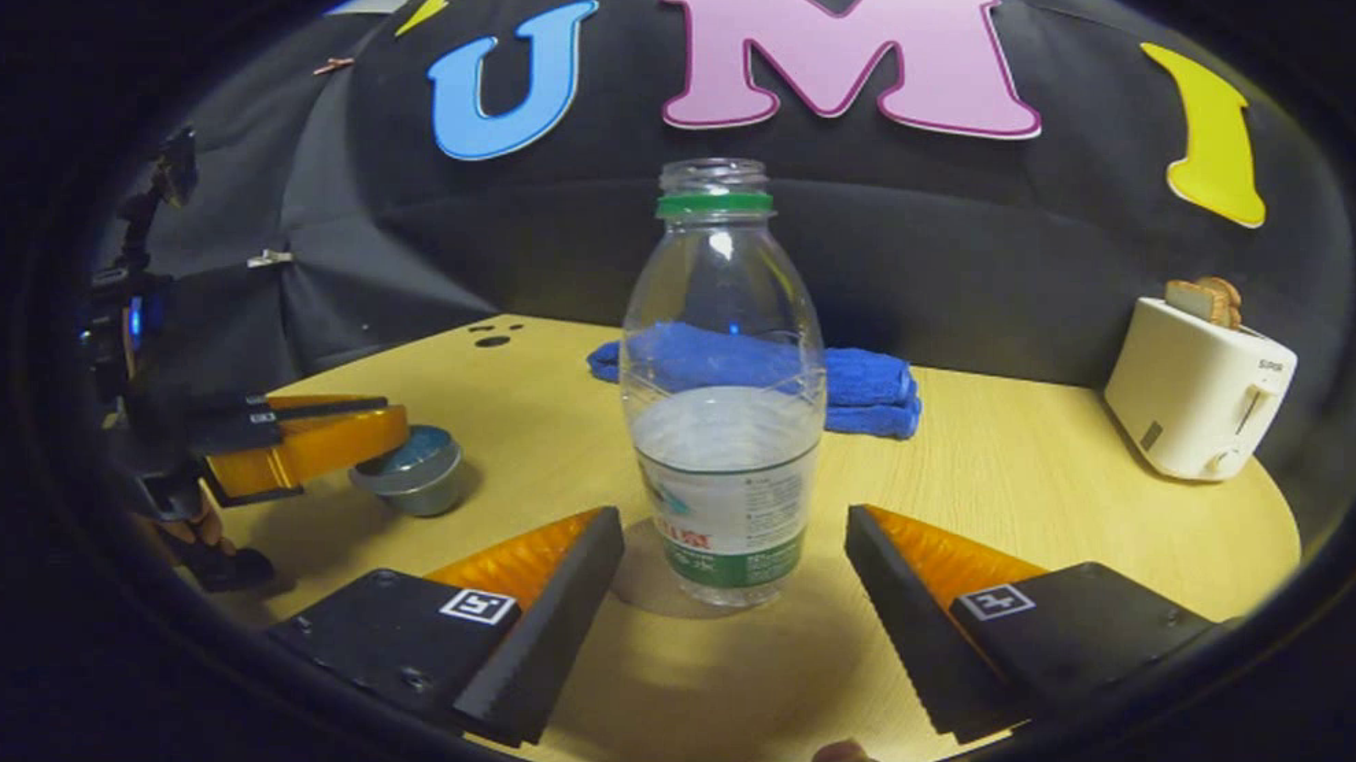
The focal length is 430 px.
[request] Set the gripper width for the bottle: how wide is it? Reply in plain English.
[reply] I'd put it at 2.5 in.
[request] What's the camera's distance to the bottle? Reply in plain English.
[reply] Looks like 4.8 in.
